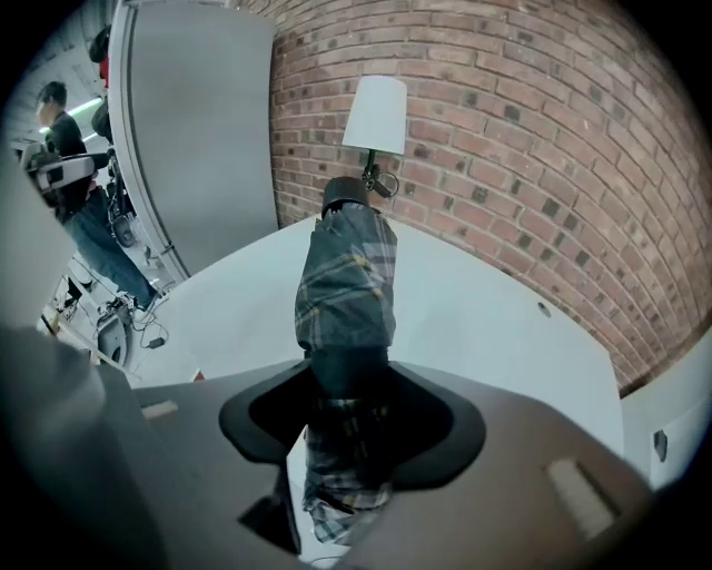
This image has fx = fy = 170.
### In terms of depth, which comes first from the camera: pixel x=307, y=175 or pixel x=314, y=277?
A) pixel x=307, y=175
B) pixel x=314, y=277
B)

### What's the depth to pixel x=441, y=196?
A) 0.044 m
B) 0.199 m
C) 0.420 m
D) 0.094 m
C)

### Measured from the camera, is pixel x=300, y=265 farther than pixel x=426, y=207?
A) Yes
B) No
B)

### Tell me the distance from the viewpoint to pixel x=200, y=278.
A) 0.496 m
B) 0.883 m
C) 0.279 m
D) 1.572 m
C)

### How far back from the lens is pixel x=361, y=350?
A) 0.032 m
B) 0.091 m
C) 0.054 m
B)

